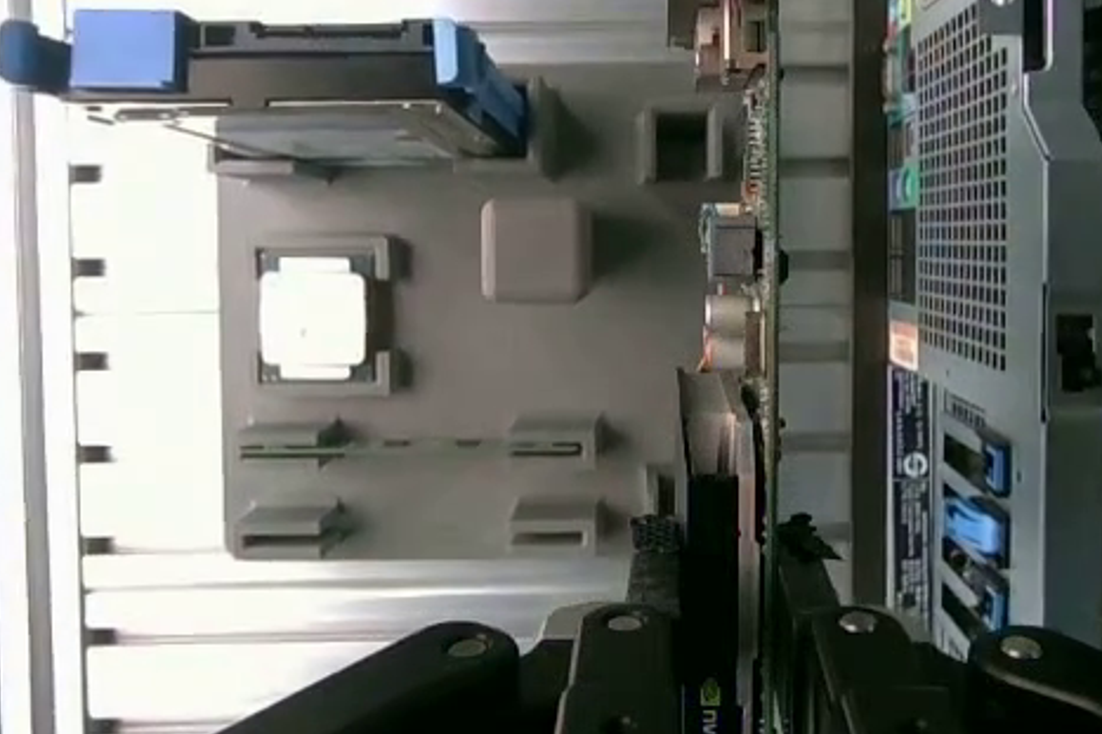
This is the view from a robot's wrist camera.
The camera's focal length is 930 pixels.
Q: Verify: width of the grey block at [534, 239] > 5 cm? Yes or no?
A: no
